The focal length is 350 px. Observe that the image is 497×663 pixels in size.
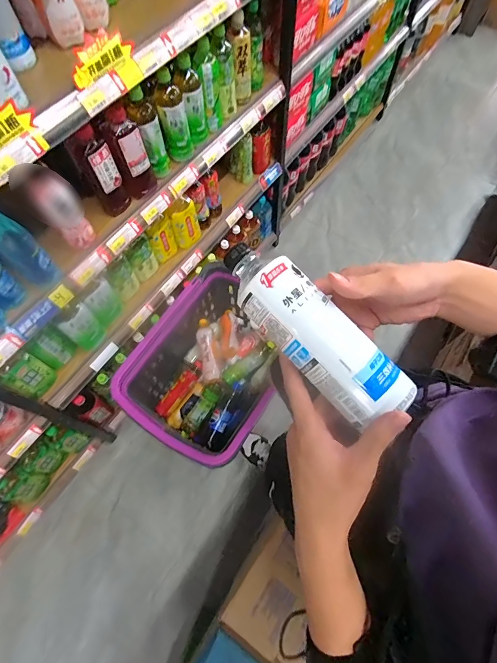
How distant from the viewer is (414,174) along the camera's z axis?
1.929 m

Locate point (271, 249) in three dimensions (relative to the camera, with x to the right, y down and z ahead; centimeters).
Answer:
(11.8, -42.6, 182.6)

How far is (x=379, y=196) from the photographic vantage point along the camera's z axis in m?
1.886

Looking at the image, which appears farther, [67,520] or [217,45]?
[67,520]

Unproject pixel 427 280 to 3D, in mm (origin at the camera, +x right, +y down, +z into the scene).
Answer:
(165, -47, 322)

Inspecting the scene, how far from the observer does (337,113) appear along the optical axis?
1.678 metres

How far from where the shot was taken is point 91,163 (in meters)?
0.736

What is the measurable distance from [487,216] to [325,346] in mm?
2224

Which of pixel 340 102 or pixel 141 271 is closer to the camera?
pixel 141 271

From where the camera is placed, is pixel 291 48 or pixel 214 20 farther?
pixel 291 48

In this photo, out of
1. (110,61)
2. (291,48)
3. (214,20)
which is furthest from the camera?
(291,48)

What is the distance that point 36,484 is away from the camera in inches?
45.78

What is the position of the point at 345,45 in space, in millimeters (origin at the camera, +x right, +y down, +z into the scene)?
(389, -1141, 1401)

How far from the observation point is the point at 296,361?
0.323 meters

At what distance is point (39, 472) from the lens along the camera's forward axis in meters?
1.162

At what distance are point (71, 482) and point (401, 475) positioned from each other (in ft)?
4.266

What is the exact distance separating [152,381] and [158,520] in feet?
1.818

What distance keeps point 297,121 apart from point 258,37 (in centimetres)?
40.9

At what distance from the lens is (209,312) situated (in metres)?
1.247

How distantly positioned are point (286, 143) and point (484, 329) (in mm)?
1258

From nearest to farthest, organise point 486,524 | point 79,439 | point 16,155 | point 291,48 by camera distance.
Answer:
point 486,524 → point 16,155 → point 291,48 → point 79,439

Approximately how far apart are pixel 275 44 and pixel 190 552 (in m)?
1.681

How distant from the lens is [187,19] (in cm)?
70.0
